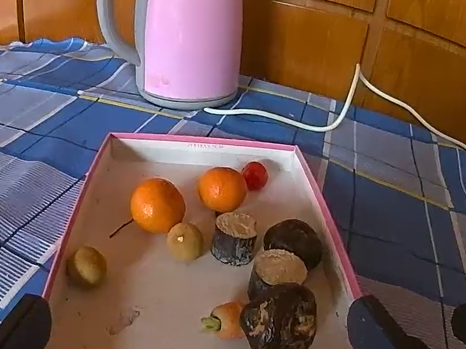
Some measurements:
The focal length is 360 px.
(1) Which side edge, right or left, could the orange seen at (x=157, y=204) reach only after the longer sideways trip?
Solution: right
(2) Suppose I flip the picture like a mirror. Where does the small red fruit seen at (x=254, y=172) land relative to the orange seen at (x=157, y=204): left or right?
Solution: left
